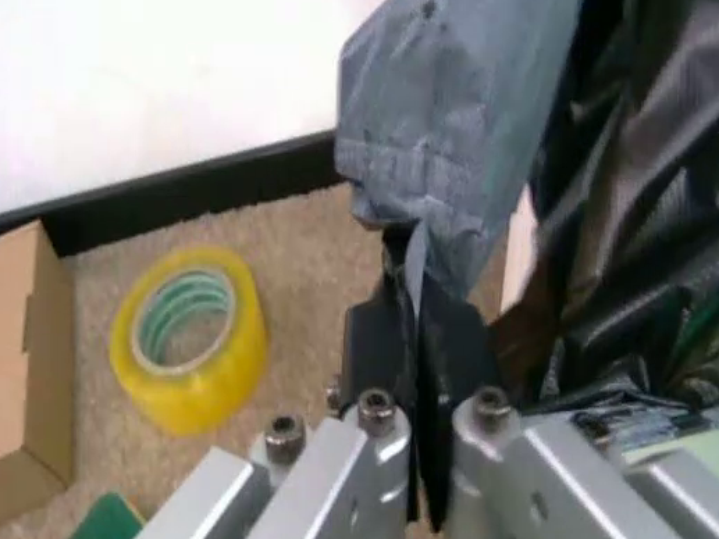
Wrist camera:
- Need to know the nearer one: point column 326, row 54 or point column 0, row 428.
- It looks like point column 0, row 428 is nearer.
- Need to know the nearer one: point column 227, row 45 or point column 313, row 236.
- It looks like point column 227, row 45 is nearer.
- Need to know the nearer one: point column 89, row 167 or point column 266, row 386.
- It looks like point column 266, row 386 is nearer.
- From the camera, how far is point column 249, row 254 (mm)? Roughly is fine.
- The depth is 450mm.
